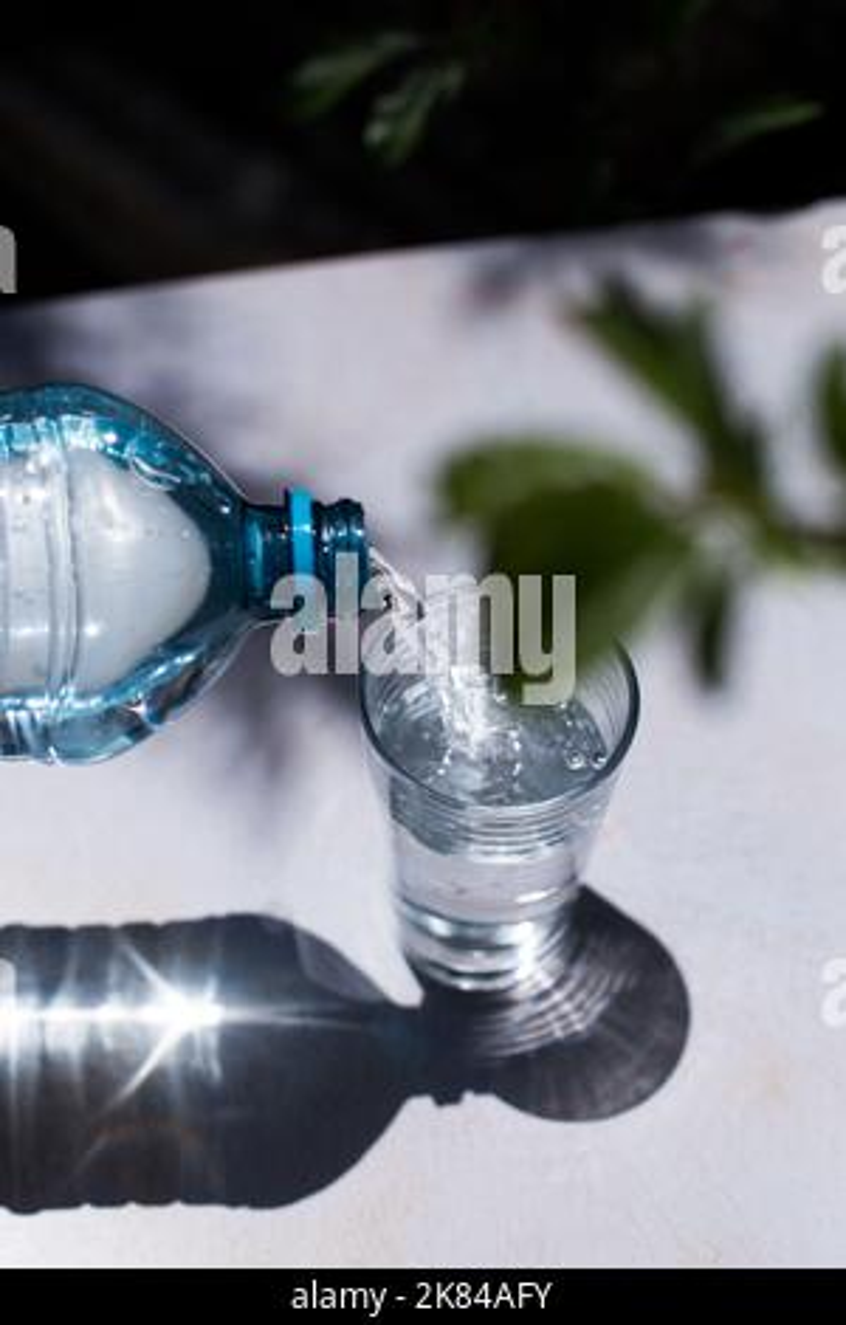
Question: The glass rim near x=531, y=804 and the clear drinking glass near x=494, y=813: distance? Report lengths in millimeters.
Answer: 11 mm.

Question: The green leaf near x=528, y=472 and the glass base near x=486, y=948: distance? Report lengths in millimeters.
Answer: 367 mm.

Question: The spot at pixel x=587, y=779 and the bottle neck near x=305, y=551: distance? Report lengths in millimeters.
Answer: 104 mm.

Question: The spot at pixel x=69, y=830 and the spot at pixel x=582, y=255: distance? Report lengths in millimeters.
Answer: 335 mm.

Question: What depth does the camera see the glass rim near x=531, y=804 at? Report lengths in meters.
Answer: 0.869 m.

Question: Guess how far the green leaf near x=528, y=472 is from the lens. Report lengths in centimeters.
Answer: 58.1 cm.

